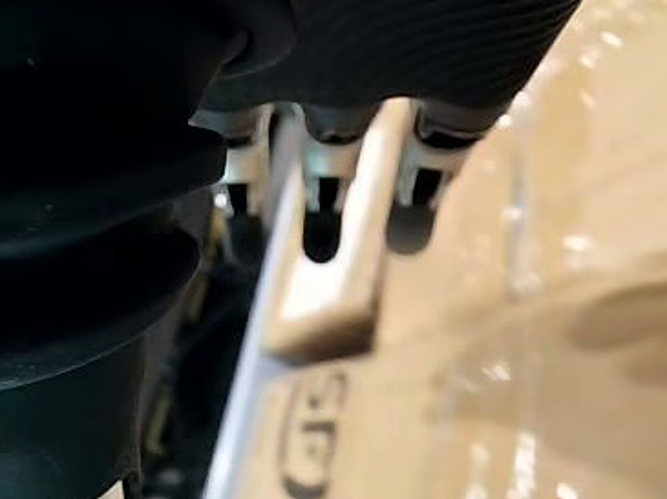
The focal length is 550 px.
[request] Am I right that the point at (349, 139) is closer to the camera than the point at (423, 74), or not?
[reply] No
[request] Depth reading at the point at (417, 52) in cm?
[reply] 8.3 centimeters
[request] What's the camera depth reading for the point at (101, 414) in cm?
[reply] 6.4 centimeters
[request] The point at (148, 223) and the point at (503, 59): which one is nearer to the camera?
[reply] The point at (148, 223)
[request] Is the camera more than 10 centimeters away from the point at (222, 70)?
[reply] No
[request] How far would I have to move to get from the point at (417, 52) to the point at (148, 223) in a straight line in cm?
[reply] 4.5 centimeters
[request] Estimate the real-world distance between the point at (101, 414) and the point at (503, 59). [cm]
[reply] 7.5 centimeters
